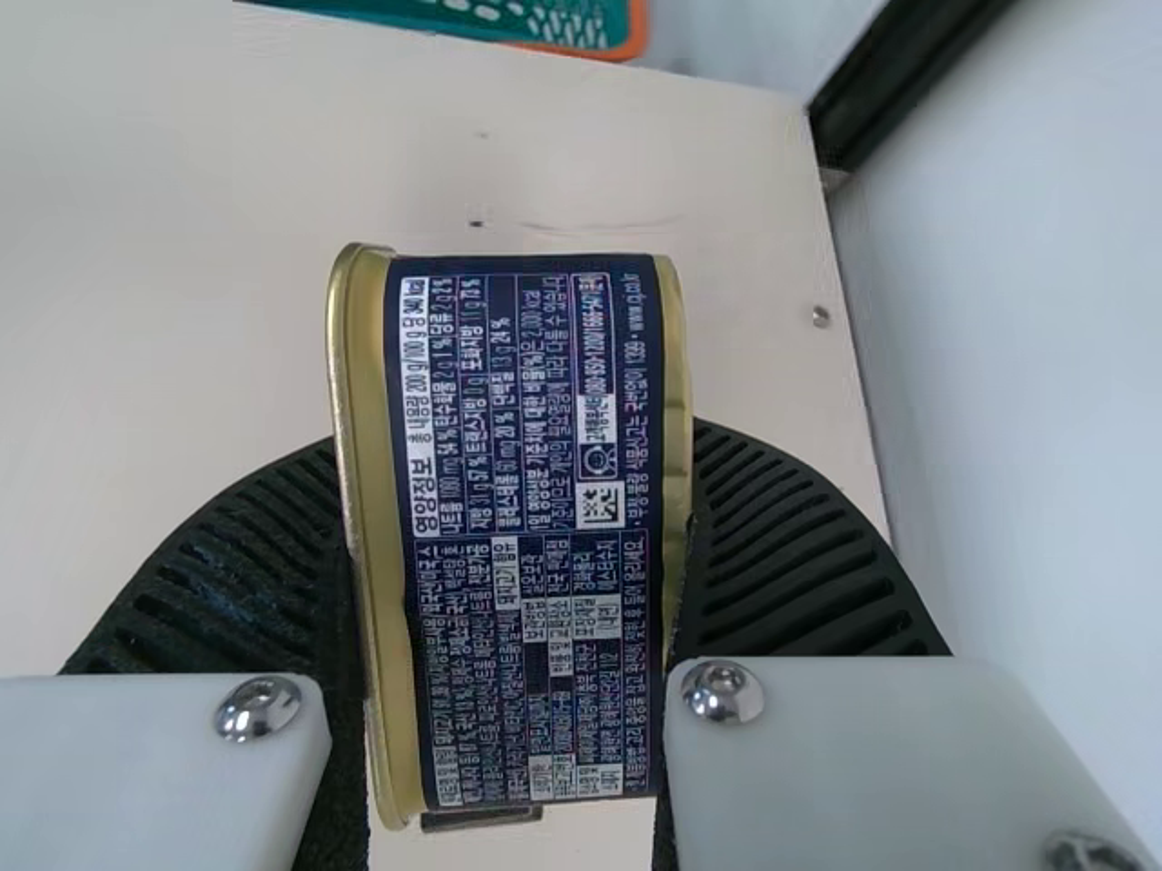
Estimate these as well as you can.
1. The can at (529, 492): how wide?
It measures about 0.044 metres.
